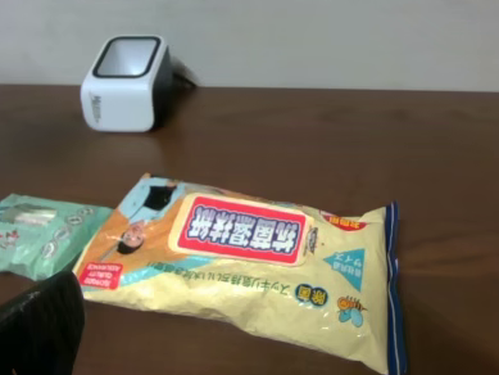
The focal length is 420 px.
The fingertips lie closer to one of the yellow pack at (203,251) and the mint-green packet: the yellow pack.
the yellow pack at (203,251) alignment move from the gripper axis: Left by 5.3 cm, down by 10.0 cm.
